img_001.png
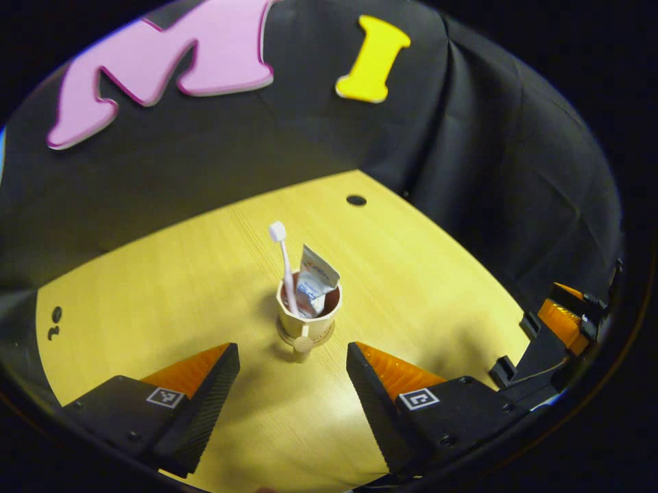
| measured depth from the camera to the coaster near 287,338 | 288 millimeters. |
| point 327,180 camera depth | 576 millimeters. |
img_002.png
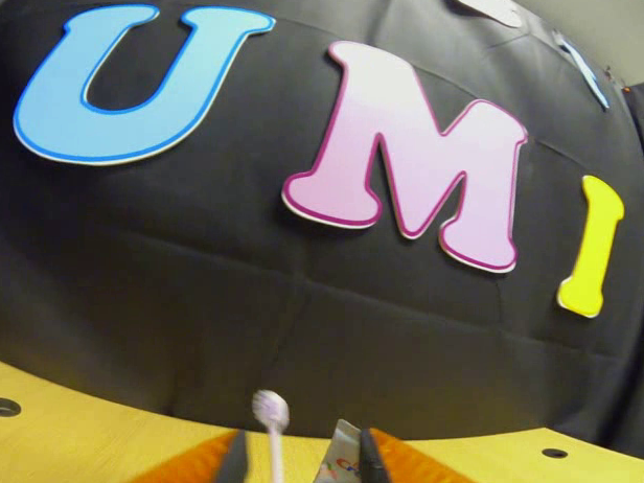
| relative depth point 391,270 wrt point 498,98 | -68 millimeters. |
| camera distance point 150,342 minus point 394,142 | -71 millimeters. |
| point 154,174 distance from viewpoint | 328 millimeters. |
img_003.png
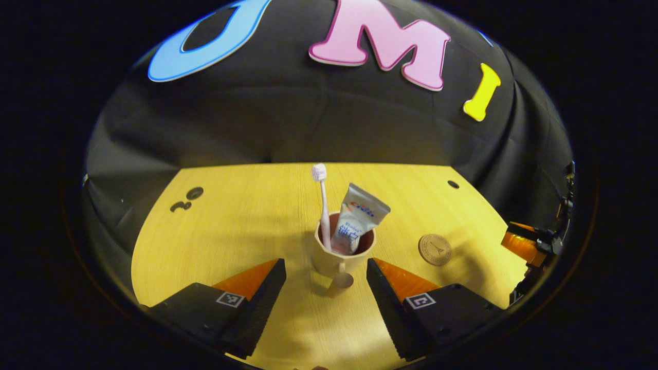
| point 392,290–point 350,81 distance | 383 millimeters. |
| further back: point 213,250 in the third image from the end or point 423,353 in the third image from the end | Point 213,250 in the third image from the end. |
